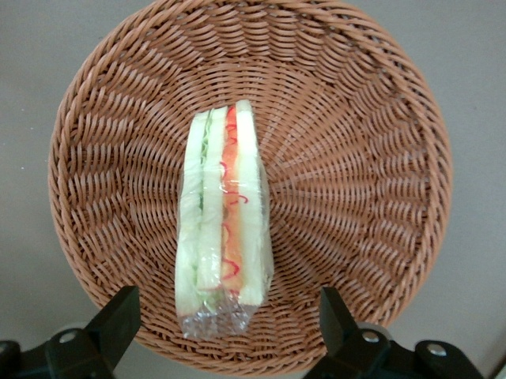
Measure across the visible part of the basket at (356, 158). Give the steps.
Physical size ≈ 29.1 cm
Edges: (49, 187), (451, 187)
Size in the image = 451 − 49 = 402 px
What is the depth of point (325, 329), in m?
0.136
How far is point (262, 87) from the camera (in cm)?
24.7
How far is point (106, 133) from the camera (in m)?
0.243
